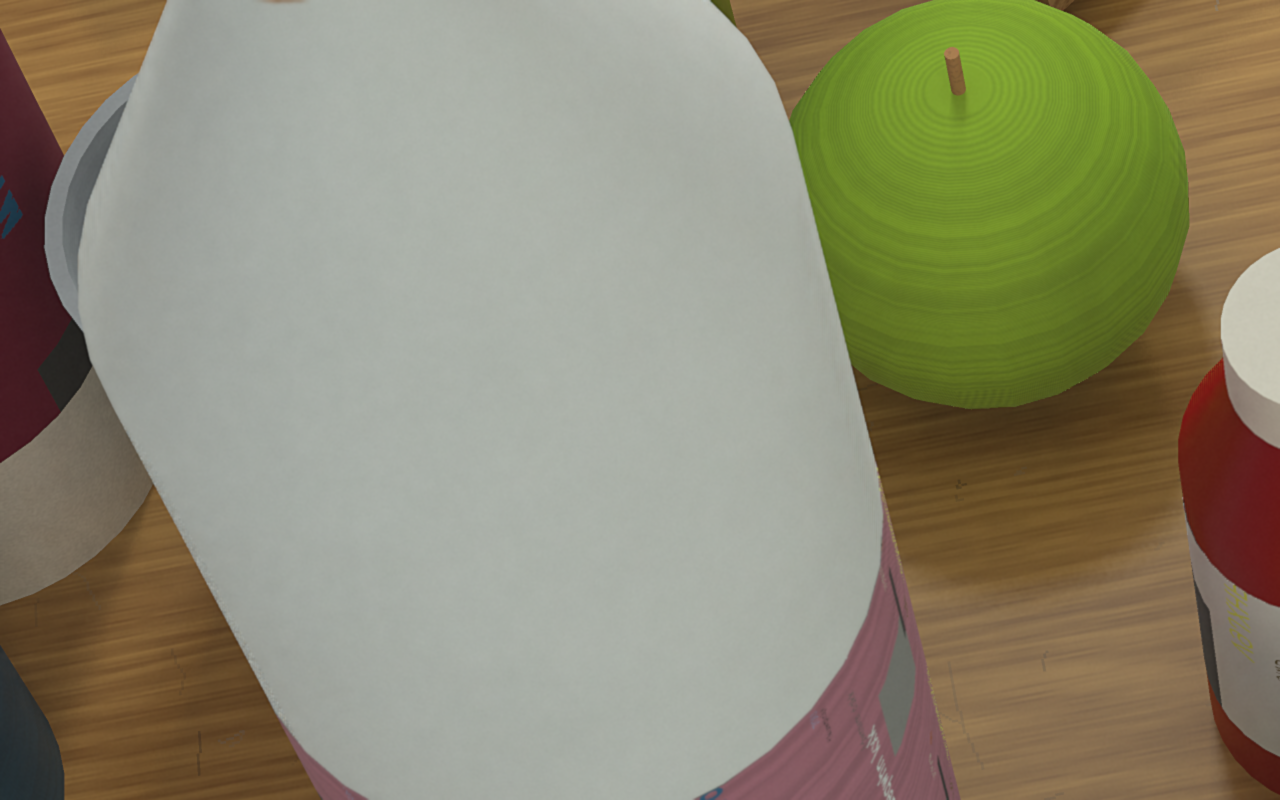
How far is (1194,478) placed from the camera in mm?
640

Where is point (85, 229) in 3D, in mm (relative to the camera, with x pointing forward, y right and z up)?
(507, -67, 21)

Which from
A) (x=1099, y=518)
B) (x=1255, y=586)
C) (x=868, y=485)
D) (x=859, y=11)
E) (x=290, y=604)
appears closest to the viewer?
(x=290, y=604)

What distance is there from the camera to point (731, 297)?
0.482 m

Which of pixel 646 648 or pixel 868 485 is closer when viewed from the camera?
pixel 646 648

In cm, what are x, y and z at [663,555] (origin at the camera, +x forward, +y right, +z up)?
(49.6, 0.3, -1.8)

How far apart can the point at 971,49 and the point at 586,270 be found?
25.3 centimetres

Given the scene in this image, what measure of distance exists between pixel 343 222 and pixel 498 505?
0.039 meters

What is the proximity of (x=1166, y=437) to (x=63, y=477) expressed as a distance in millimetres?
195

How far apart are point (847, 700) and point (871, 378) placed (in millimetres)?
181

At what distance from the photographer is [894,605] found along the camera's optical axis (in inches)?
22.37

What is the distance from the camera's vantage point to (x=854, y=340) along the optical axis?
718 mm

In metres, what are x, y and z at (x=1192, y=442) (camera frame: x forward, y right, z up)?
(0.641, 0.084, -0.006)

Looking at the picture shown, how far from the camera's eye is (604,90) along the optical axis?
46.9 centimetres

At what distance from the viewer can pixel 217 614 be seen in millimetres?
755

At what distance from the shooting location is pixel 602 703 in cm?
51.6

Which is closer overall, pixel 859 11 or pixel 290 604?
pixel 290 604

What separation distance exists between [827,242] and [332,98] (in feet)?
0.876

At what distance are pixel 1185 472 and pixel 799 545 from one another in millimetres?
138

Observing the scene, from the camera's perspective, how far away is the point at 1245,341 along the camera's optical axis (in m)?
0.615

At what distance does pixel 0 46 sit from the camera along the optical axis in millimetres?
695

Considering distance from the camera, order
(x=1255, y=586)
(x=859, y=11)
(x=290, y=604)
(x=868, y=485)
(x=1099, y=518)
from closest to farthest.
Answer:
(x=290, y=604) < (x=868, y=485) < (x=1255, y=586) < (x=1099, y=518) < (x=859, y=11)

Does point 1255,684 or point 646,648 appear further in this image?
point 1255,684
